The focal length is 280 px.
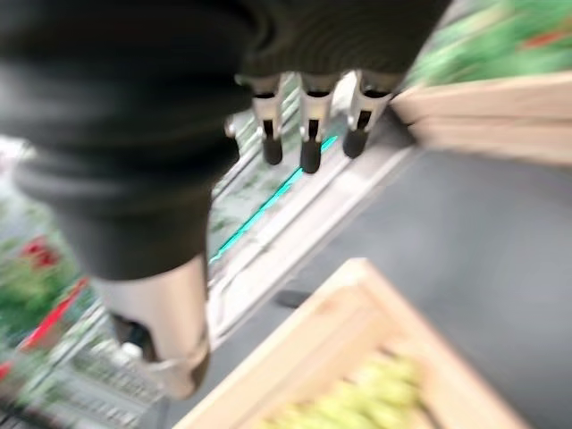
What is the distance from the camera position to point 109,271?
0.216ft

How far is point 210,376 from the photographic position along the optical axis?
0.737 m

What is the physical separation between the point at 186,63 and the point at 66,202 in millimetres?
35

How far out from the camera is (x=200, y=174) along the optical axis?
0.061 metres

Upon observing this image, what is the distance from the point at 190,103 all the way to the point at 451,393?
306mm

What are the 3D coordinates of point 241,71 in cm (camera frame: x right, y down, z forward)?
(-0.8, -3.9, 7.0)

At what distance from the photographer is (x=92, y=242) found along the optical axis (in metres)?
0.062

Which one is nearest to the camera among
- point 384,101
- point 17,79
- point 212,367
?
point 17,79

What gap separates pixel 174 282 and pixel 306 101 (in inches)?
3.91

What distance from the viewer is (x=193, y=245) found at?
70mm

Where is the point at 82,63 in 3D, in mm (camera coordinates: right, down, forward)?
(-29, -25, 43)

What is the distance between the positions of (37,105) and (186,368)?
0.075m

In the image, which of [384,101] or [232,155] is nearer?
[232,155]

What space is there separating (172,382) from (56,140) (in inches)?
2.86

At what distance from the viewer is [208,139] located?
0.062 m

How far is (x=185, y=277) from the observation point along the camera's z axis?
0.239 ft

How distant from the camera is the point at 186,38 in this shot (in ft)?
0.152

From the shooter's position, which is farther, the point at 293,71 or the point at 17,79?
the point at 293,71

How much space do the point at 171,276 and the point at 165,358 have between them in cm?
2.8

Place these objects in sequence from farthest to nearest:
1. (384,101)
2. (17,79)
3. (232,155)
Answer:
(384,101), (232,155), (17,79)

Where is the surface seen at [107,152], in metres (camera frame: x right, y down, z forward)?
(-0.030, -0.014, 0.052)

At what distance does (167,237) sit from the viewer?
65mm
